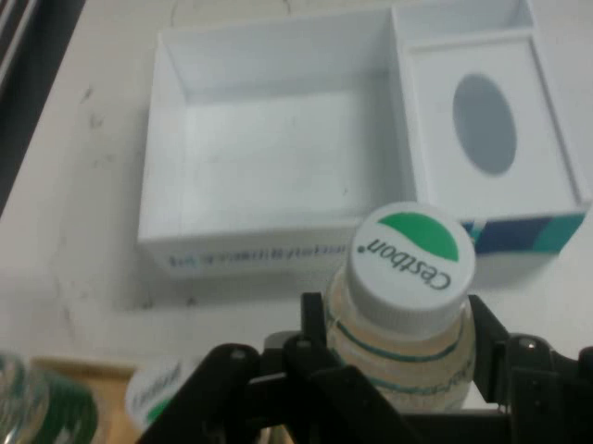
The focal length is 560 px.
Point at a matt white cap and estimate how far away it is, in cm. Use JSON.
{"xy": [410, 267], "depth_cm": 14.2}
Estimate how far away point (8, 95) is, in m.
0.75
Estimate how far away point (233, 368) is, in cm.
12.6
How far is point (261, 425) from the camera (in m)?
0.13
